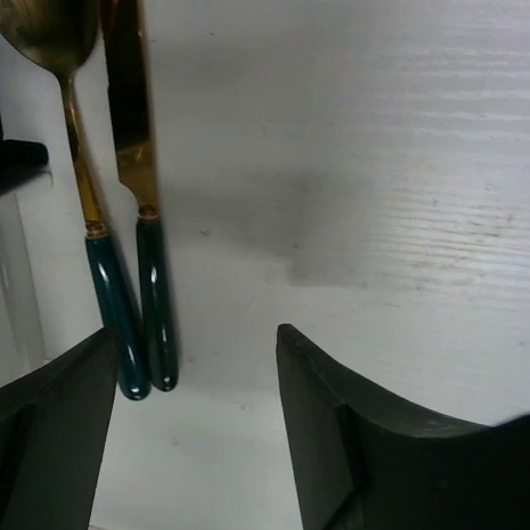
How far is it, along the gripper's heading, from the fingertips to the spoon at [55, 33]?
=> 6.2cm.
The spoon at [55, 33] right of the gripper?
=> No.
